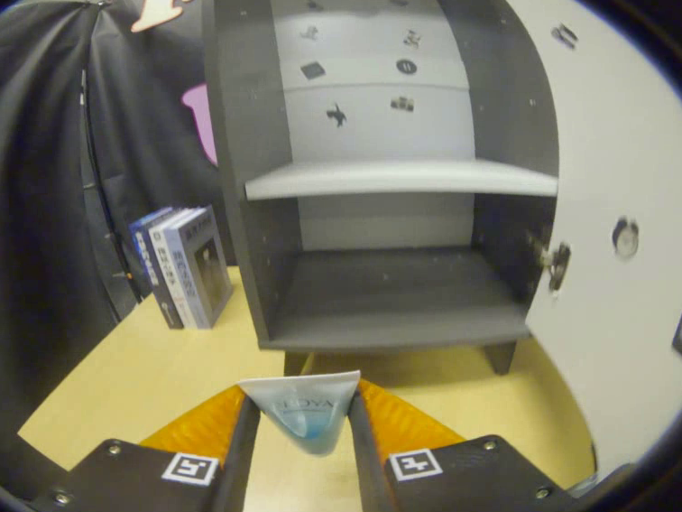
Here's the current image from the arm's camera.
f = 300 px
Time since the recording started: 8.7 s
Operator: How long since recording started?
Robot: The recording started 8.7 s ago.
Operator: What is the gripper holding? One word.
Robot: Packet
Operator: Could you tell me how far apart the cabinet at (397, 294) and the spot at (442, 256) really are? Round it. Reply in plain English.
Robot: Just about 0.17 metres.
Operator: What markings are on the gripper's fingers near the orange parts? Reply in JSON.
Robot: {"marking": "square black-and-white fiducial tags"}
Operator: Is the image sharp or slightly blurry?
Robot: Slightly blurry
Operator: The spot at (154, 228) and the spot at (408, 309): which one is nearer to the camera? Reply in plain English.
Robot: The spot at (408, 309) is closest.
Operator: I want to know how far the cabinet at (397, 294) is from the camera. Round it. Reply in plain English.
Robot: Depth: 0.42 metres.
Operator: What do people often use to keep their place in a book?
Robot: A bookmark
